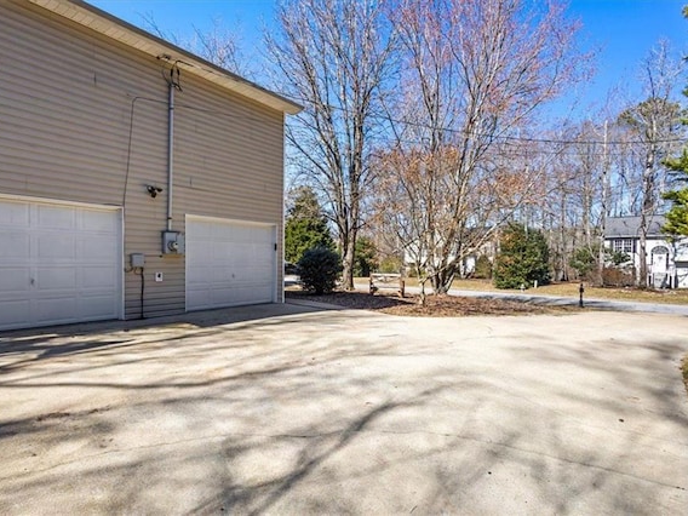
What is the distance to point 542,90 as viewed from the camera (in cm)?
1150

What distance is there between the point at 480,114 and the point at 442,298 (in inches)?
212

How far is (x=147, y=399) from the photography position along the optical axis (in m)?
3.60

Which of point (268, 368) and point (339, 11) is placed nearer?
point (268, 368)

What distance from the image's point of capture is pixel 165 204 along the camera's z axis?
8531 millimetres

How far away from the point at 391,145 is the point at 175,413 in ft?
35.6

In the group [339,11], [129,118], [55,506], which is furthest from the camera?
[339,11]

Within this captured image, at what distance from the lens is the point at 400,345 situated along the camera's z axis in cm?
609

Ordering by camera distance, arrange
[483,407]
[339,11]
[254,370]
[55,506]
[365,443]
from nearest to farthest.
[55,506] < [365,443] < [483,407] < [254,370] < [339,11]

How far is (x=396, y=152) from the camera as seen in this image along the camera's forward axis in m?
10.6

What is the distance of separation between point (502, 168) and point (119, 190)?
30.5ft

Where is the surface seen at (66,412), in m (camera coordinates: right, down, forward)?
(-2.09, 1.16, 3.28)

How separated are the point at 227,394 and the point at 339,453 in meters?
1.43

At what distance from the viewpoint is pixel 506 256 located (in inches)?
856

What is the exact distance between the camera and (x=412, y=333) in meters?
7.17

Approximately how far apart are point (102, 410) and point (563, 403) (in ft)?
13.0

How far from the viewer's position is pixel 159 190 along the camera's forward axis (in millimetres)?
8392

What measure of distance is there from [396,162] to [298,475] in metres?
8.91

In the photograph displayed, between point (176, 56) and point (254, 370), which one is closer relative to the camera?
point (254, 370)

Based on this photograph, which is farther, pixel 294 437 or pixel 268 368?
pixel 268 368

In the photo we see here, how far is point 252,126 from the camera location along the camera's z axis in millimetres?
10231

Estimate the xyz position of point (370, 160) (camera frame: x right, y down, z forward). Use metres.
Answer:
(0.95, -3.50, 15.20)

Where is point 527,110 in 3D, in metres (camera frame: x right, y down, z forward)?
(5.16, -4.13, 11.72)
